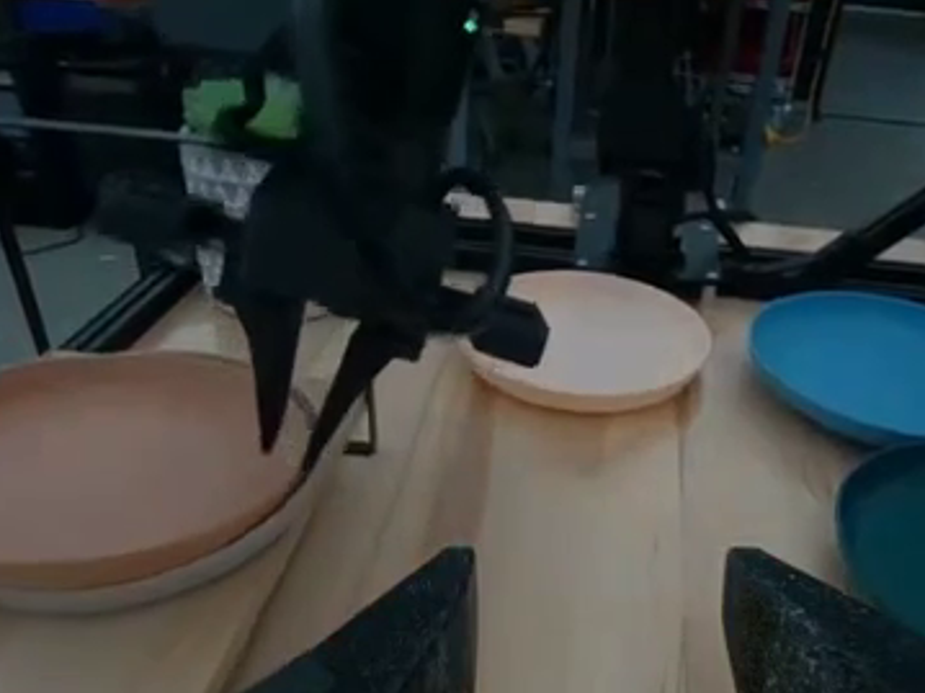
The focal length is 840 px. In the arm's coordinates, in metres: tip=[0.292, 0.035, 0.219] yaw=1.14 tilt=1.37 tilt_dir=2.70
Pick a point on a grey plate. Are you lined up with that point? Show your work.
Grey plate: pixel (101, 598)
Going straight down, the gripper lands: below the image
Error right in the image ≈ -0.170 m
Error up in the image ≈ 0.155 m
Image right, in the arm's axes = (cos(yaw), sin(yaw)) = (cos(1.14), sin(1.14)) = (0.418, 0.909)
Image up, in the arm's axes = (-sin(yaw), cos(yaw)) = (-0.909, 0.418)
Move = error right × image right + error up × image up = -0.170 × (0.418, 0.909) + 0.155 × (-0.909, 0.418) = (-0.212, -0.090) m
New position = tip + move = (0.292, 0.035) + (-0.212, -0.090) = (0.080, -0.055) m
Length of the move = √((-0.212)² + (-0.090)²) = 0.230 m
Lined up (within 0.02 m)? 0.230 ≥ 0.02, so no
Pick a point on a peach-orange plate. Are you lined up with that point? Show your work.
Peach-orange plate: pixel (60, 467)
Going straight down, the gripper lands: below the image
Error right in the image ≈ -0.239 m
Error up in the image ≈ 0.257 m
Image right, in the arm's axes = (cos(yaw), sin(yaw)) = (cos(1.14), sin(1.14)) = (0.418, 0.909)
Image up, in the arm's axes = (-sin(yaw), cos(yaw)) = (-0.909, 0.418)
Move = error right × image right + error up × image up = -0.239 × (0.418, 0.909) + 0.257 × (-0.909, 0.418) = (-0.334, -0.110) m
New position = tip + move = (0.292, 0.035) + (-0.334, -0.110) = (-0.042, -0.075) m
Length of the move = √((-0.334)² + (-0.110)²) = 0.352 m
Lined up (within 0.02 m)? 0.352 ≥ 0.02, so no
